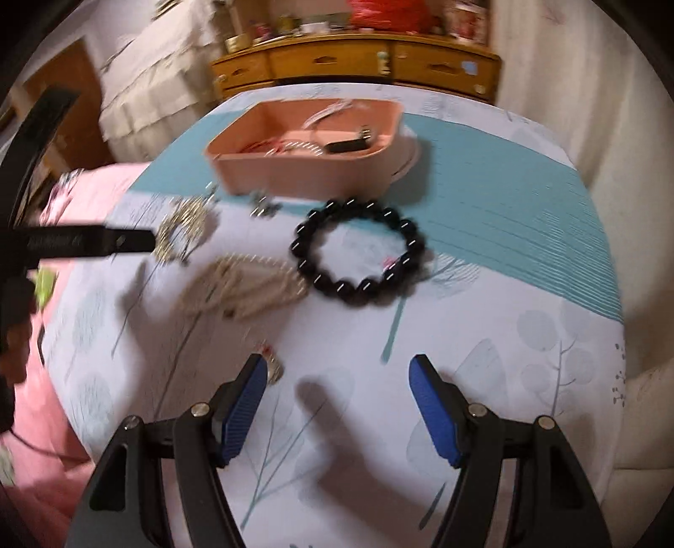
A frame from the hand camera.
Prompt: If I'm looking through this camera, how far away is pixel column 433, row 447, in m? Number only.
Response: 0.111

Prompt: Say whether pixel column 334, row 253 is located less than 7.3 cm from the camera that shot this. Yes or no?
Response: no

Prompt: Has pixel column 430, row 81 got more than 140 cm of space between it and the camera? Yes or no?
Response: no

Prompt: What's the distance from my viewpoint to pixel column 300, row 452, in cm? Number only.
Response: 11.9

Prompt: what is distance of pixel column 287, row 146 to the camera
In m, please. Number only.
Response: 0.253

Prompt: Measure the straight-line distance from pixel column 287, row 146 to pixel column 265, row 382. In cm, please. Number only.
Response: 24.9

